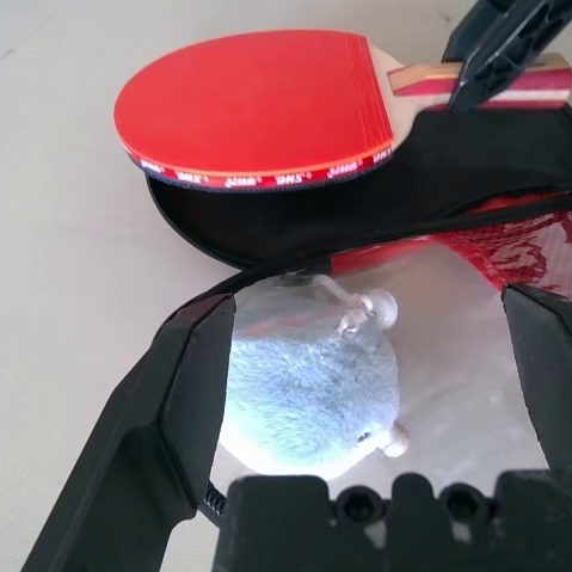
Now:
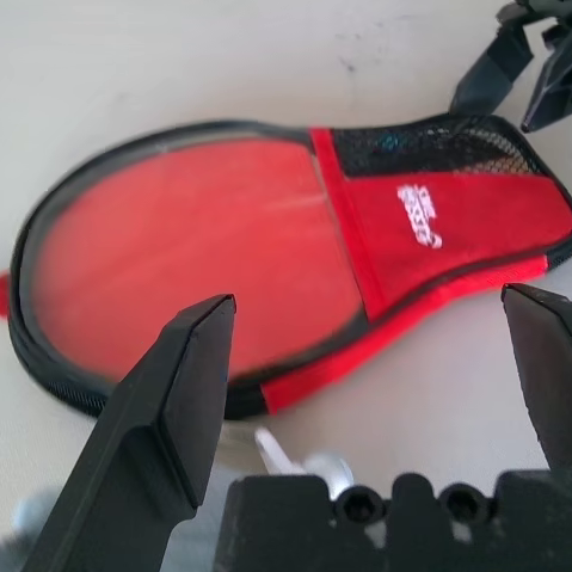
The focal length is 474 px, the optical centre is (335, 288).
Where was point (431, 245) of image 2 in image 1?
moved
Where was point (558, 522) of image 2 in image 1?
on the gripper
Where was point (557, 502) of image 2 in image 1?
on the gripper
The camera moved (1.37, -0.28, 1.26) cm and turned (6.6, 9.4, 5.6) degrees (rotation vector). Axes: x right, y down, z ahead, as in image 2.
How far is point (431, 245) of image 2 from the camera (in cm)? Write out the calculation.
Match in image 1: it moved, so can't triangulate
Depth ≈ 24.4 cm
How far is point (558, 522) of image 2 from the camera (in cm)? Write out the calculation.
Match in image 1: it moves with the camera, so can't triangulate
Depth ≈ 5.9 cm
